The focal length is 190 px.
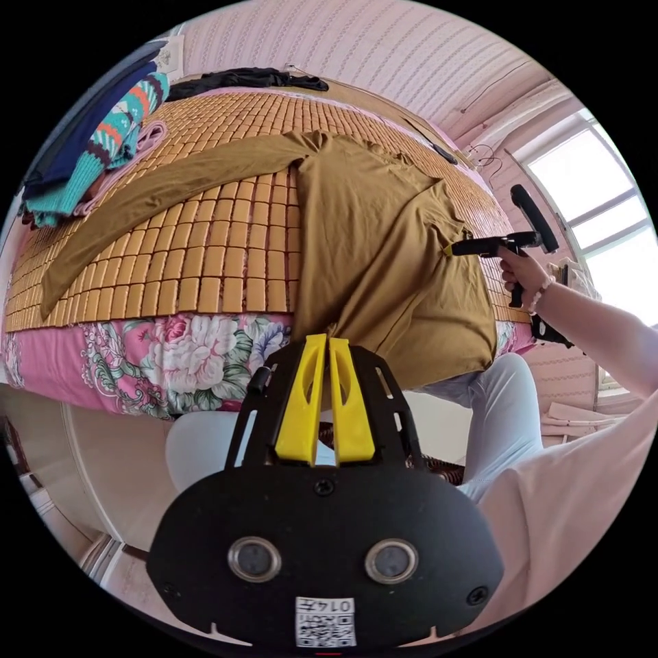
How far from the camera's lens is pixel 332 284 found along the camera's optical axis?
23.4cm

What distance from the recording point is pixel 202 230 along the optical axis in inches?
7.42

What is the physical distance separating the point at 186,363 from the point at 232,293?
0.092 m

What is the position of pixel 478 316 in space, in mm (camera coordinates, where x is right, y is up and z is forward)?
(310, 41, 339)

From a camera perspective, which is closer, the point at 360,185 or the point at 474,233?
the point at 360,185

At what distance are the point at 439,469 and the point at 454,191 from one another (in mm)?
886

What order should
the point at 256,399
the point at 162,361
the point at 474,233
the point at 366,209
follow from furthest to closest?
the point at 474,233 > the point at 366,209 > the point at 162,361 > the point at 256,399

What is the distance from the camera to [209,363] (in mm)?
179

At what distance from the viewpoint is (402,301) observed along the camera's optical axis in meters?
0.267

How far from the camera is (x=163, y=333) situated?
160mm

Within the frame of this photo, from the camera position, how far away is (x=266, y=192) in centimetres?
23.1

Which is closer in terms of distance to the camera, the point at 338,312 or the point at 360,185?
the point at 338,312

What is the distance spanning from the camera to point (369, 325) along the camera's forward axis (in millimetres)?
239

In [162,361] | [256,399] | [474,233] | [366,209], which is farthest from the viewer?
[474,233]

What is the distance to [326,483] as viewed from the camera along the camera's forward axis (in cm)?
4.7

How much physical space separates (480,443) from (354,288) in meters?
0.423

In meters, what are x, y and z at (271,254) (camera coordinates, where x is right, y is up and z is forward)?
(-0.076, 0.101, 0.222)

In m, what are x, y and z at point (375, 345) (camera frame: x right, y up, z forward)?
(0.054, -0.012, 0.239)

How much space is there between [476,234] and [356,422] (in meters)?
0.704

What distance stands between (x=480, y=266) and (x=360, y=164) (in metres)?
0.391

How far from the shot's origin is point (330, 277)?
235 mm

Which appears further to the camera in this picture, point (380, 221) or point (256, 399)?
point (380, 221)

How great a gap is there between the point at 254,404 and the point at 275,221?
24.7cm
